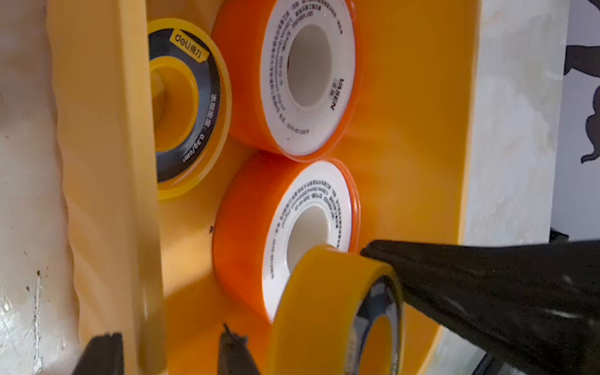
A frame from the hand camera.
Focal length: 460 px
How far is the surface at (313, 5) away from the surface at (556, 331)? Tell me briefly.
Between the surface at (313, 5) and the surface at (556, 331), the distance is 4.8 inches.
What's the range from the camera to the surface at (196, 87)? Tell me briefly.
Measured from the camera, the surface at (196, 87) is 5.9 inches away.
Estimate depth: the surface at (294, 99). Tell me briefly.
In this image, the depth of the surface at (294, 99) is roughly 7.6 inches.
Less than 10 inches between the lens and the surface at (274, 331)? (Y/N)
Y
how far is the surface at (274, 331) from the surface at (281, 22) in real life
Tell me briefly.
Taking depth into account, the surface at (281, 22) and the surface at (274, 331) are 3.8 inches apart.
